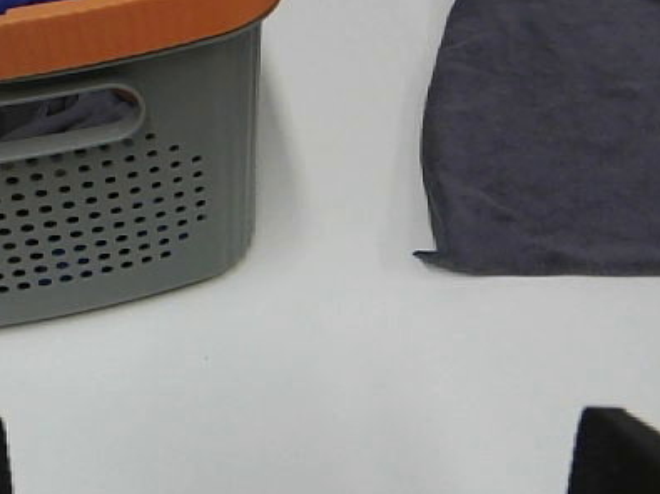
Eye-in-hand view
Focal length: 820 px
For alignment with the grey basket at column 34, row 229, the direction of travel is left.
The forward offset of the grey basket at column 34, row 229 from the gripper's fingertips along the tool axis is 0.268 m.
